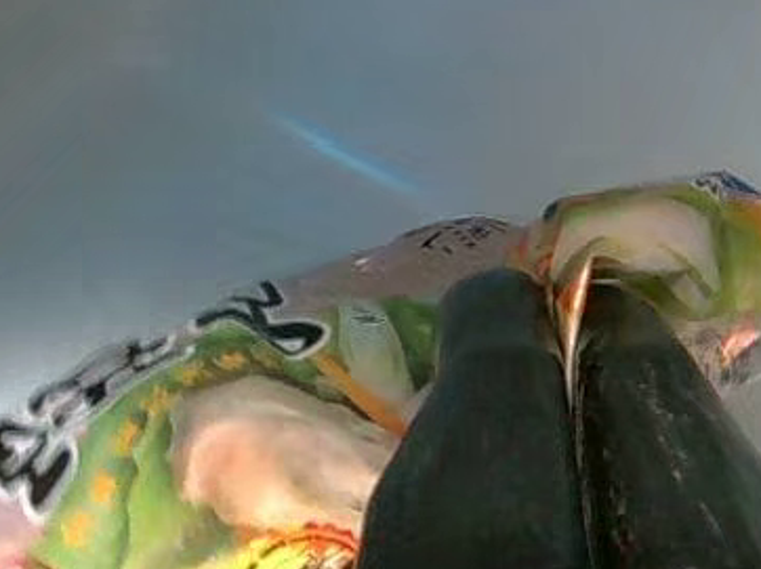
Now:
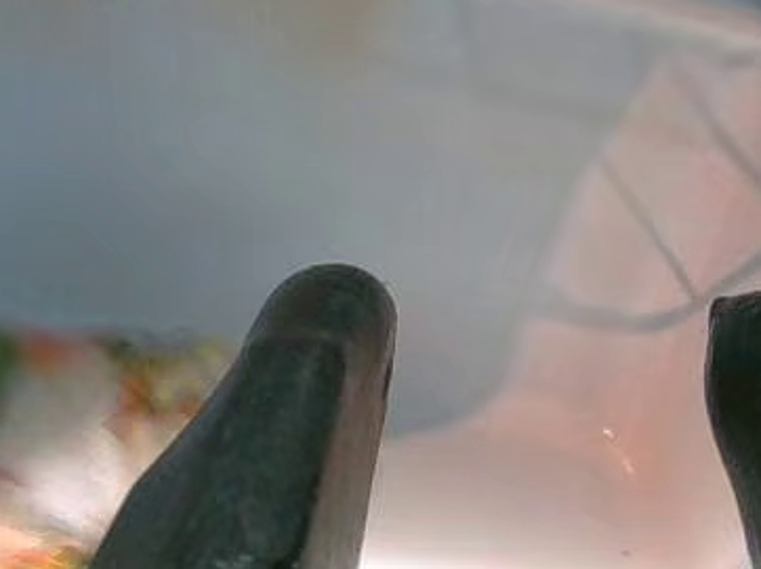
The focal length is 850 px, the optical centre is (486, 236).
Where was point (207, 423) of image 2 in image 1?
on the gripper
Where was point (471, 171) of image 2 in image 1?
out of view
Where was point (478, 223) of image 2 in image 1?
out of view
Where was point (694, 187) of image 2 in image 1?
out of view
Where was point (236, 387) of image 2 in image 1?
on the gripper
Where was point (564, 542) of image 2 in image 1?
out of view
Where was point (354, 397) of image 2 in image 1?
on the gripper
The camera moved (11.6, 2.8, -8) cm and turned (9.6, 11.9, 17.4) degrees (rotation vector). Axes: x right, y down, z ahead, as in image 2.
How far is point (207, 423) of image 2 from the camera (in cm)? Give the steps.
Same point in image 1: it moves with the camera, so can't triangulate
Estimated depth ≈ 6.6 cm
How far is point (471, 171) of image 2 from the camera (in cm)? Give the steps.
Same point in image 1: out of view, so can't triangulate
Estimated depth ≈ 28.2 cm
